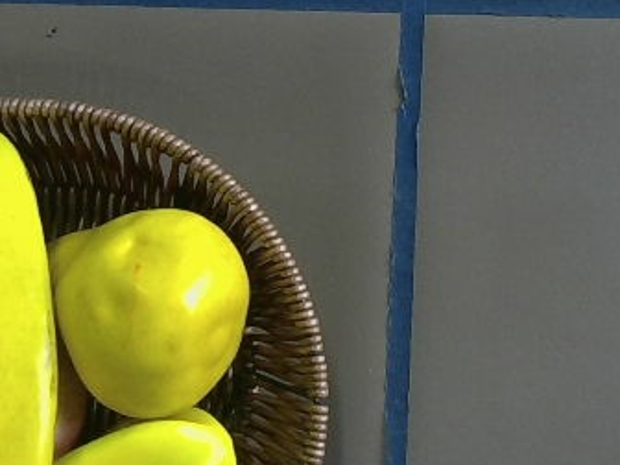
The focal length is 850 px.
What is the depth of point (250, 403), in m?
0.359
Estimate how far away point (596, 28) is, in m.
0.362
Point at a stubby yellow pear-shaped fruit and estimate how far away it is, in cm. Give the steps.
Location: (148, 283)
Opposite edges: (124, 214), (188, 406)
Span in pixels = √((188 − 124)² + (406 − 214)²) = 202 px
Real span ≈ 7.4 cm
Depth = focal length × real span ÷ span in pixels = 850 × 7.4 ÷ 202 = 31.1 cm
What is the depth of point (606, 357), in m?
0.362
